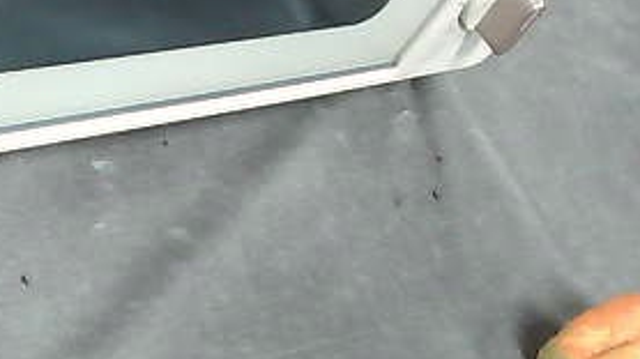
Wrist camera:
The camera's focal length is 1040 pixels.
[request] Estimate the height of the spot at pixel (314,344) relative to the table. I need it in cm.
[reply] 0.0
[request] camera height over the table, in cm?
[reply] 33.9
